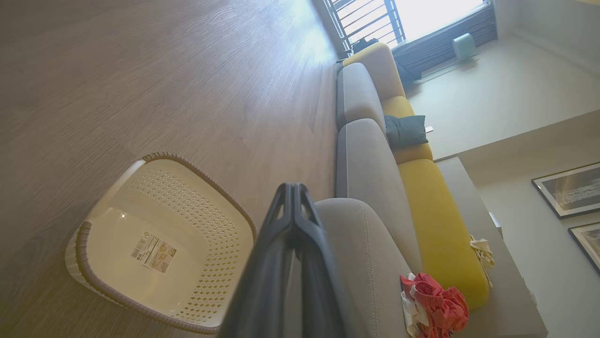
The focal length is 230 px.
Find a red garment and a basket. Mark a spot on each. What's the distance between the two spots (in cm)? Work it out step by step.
Red garment: at (442, 302), depth ~ 54.4 cm
Basket: at (159, 248), depth ~ 46.0 cm
Gap in the image plane ~ 65.9 cm
Depth gap = 54.4 - 46.0 = 8.4 cm
Total distance = sqrt(gap in the image plane**2 + depth gap**2) = sqrt(65.9**2 + 8.4**2) = 66.4 cm
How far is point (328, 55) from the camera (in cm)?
265.4
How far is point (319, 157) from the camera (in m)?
1.422
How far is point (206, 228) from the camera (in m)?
0.532
